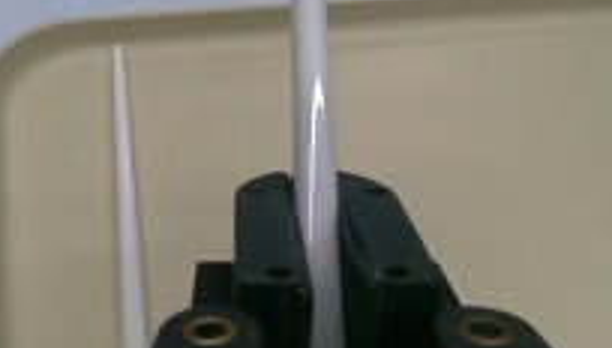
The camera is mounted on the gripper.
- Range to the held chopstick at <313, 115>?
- Around 108 mm.
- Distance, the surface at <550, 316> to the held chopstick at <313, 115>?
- Around 113 mm.
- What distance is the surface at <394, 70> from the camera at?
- Around 253 mm.
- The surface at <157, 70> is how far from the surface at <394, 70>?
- Around 89 mm.
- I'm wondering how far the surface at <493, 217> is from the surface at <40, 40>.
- Around 162 mm.
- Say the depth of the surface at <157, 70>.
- Around 231 mm.
